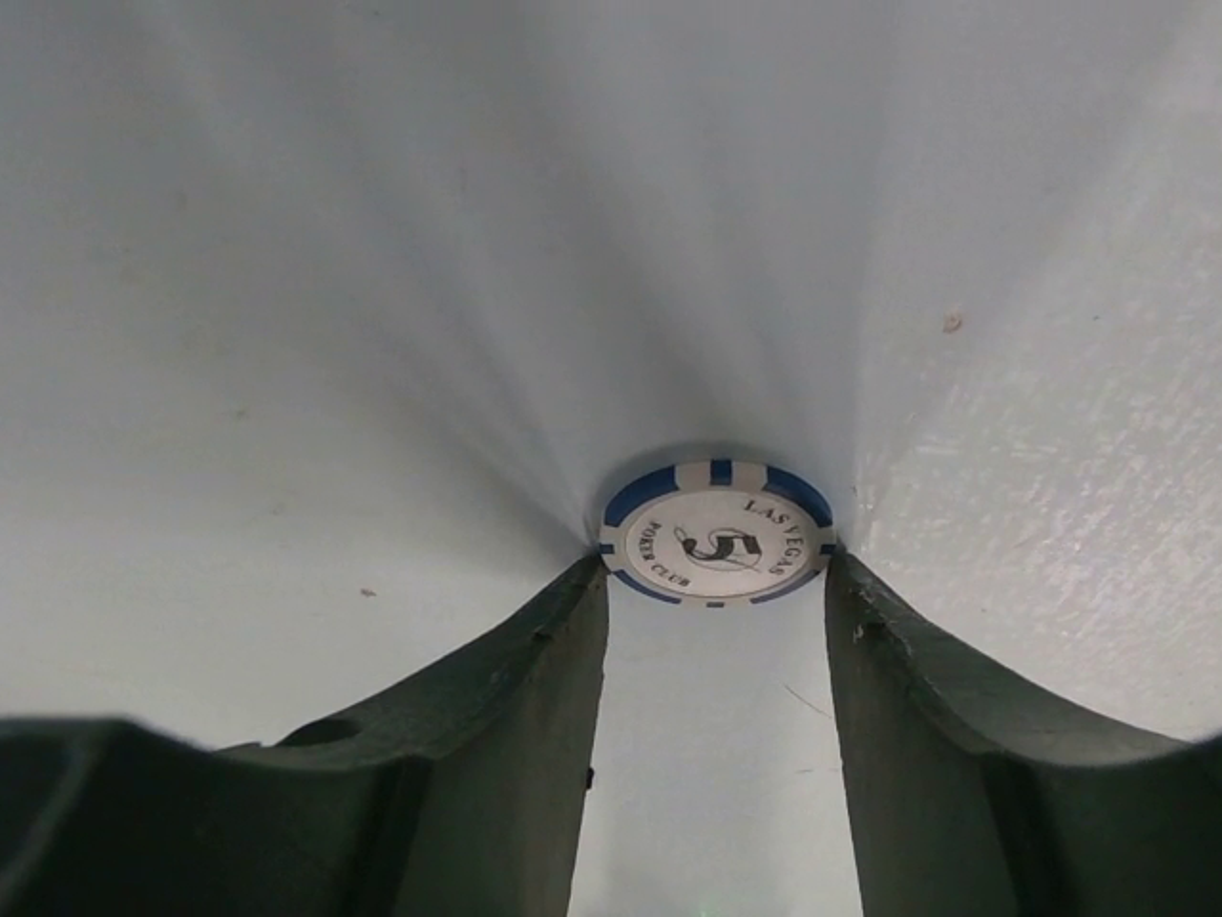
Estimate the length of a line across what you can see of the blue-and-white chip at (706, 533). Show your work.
Physical size: about 3.9 cm
Endpoints: (598, 543), (832, 522)
Apparent size = sqrt((832 - 598)^2 + (543 - 522)^2) = 235 px
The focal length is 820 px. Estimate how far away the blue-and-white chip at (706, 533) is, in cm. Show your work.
Distance from the camera = focal length * physical size / apparent size = 820 * 3.9 / 235 = 13.6 cm
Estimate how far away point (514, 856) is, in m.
0.084
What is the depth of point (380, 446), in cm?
12.2
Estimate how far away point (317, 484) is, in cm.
12.9
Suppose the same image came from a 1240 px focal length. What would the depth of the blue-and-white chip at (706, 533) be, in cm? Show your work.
Distance from the camera = focal length * physical size / apparent size = 1240 * 3.9 / 235 = 20.6 cm
